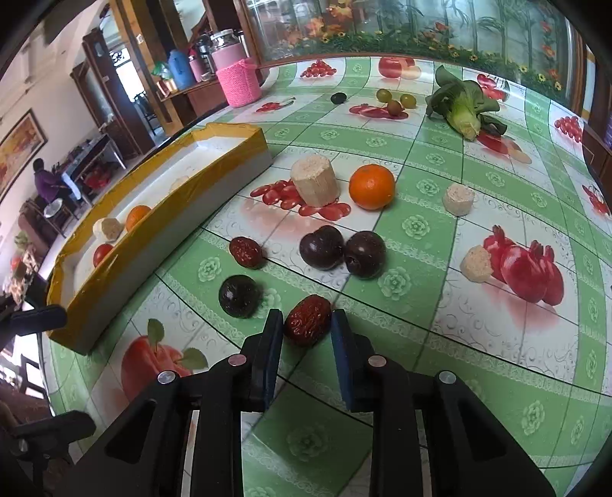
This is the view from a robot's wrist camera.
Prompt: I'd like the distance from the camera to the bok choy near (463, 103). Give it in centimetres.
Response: 19.8cm.

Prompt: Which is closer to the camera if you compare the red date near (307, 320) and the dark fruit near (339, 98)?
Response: The red date.

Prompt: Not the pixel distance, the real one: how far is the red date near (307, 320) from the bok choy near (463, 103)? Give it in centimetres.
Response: 30.9cm.

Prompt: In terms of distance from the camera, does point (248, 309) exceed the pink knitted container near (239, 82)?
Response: Nope.

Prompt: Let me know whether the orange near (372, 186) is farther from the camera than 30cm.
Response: Nope.

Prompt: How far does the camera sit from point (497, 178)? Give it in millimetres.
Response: 168mm.

